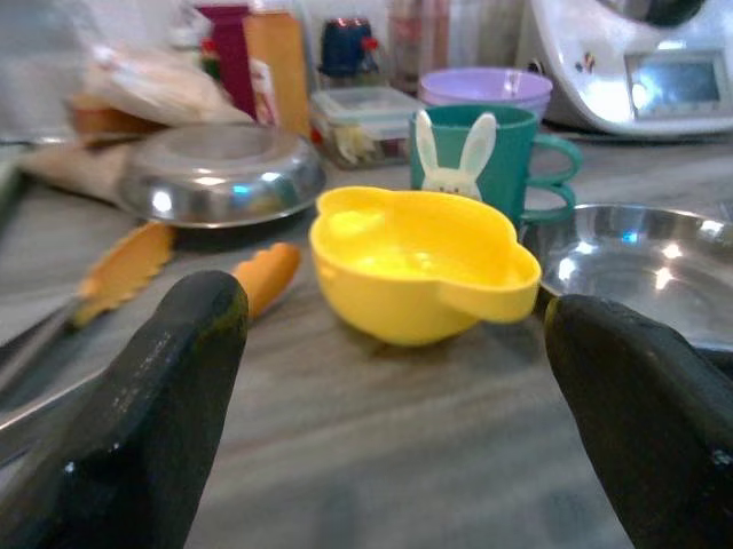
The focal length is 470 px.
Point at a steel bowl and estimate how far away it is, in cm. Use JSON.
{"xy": [210, 176], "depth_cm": 32.2}
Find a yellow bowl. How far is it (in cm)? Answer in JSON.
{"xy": [416, 265], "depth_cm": 27.7}
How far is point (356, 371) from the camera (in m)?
0.221
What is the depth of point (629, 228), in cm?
30.4
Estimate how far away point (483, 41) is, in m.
0.682
